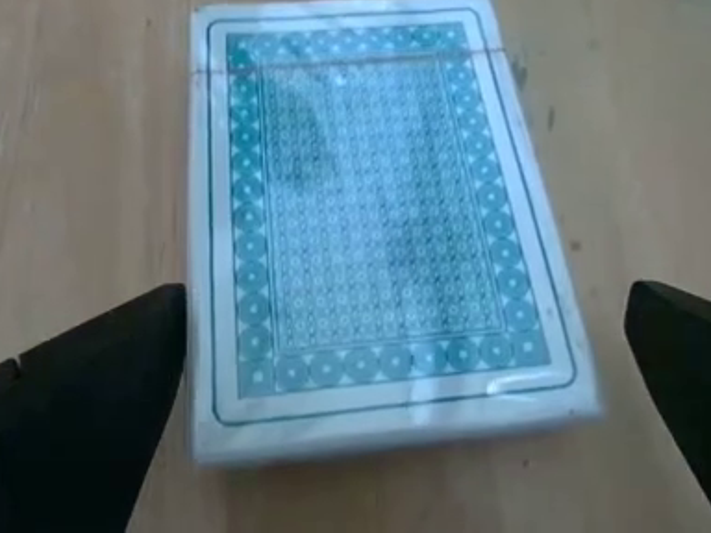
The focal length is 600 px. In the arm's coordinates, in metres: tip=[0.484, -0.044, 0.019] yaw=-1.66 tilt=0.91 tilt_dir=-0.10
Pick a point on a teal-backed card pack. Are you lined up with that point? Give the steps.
Teal-backed card pack: pixel (374, 200)
Going straight down, the gripper lands at: (407, 307)
Offset right in the image ≈ -0.006 m
Offset up in the image ≈ 0.016 m
Image right, in the arm's axes = (cos(yaw), sin(yaw)) = (cos(-1.66), sin(-1.66)) = (-0.089, -0.996)
Image up, in the arm's axes = (-sin(yaw), cos(yaw)) = (0.996, -0.089)
Move = offset right · image right + offset up · image up = -0.006 · (-0.089, -0.996) + 0.016 · (0.996, -0.089) = (0.016, 0.005) m
Target = tip + move = (0.484, -0.044) + (0.016, 0.005) = (0.500, -0.039) m
Distance to move = √(0.016² + 0.005²) = 0.017 m
Lined up (within 0.02 m)? 0.017 < 0.02, so yes
